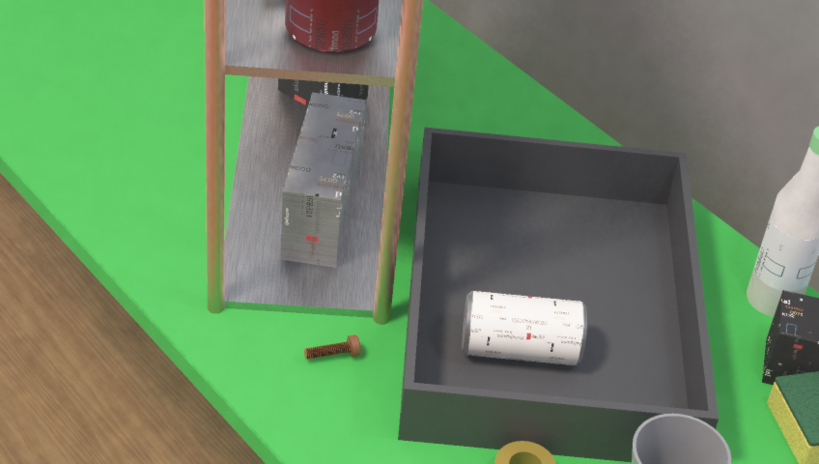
- Could you work out the distance between the spot at (694, 300) and the bolt seen at (335, 348)? I need it in centimeters. A rough figure will do. Write numbers in words.
- thirty-seven centimetres
- What depth would a depth sensor at the camera report for the can seen at (524, 328)? I need it in centimeters. A rough figure will do. Write numbers in words.
- one hundred fifty-six centimetres
- Please report the distance between the lens and the bolt seen at (335, 348). I need it in centimeters. A rough figure will do. Write numbers in words.
- one hundred fifty-seven centimetres
- Quick one: depth of the box seen at (323, 180)? I need it in centimeters. A rough figure will do. Write numbers in words.
- one hundred sixty-two centimetres
- How far away does the spot at (376, 182) sit from the point where this was shot? I need it in centimeters. A rough figure will do. Write numbers in words.
- one hundred seventy-eight centimetres
- Answer this for the image: the spot at (434, 255) closer to the camera than the spot at (705, 24)? True or false?
- true
- How far away does the spot at (694, 300) sit from the point where this was shot? I need it in centimeters. A rough figure will do. Write numbers in words.
- one hundred fifty-nine centimetres
